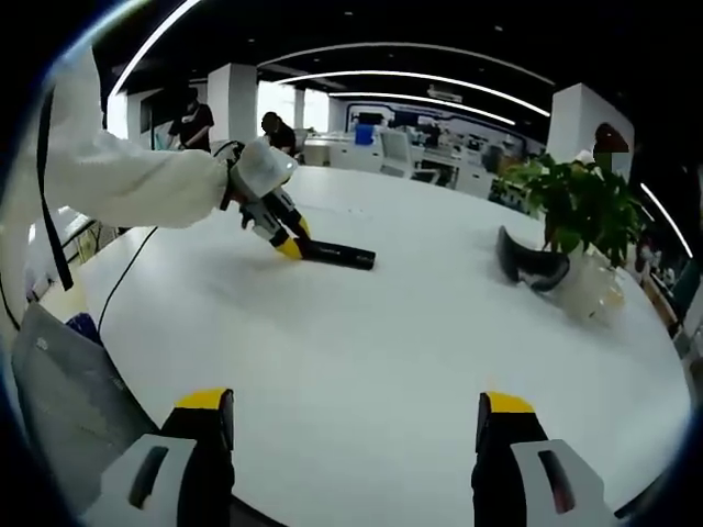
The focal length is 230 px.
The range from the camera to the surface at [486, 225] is 0.61 meters.
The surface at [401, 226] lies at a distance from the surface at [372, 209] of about 0.12 meters.
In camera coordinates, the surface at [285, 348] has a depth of 0.24 meters.
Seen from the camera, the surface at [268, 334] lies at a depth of 0.26 meters.
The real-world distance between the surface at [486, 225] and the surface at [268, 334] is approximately 0.66 meters.
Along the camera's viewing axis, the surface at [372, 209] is 0.61 meters out.
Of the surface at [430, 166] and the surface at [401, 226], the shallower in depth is the surface at [401, 226].
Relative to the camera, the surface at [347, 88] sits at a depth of 4.11 meters.
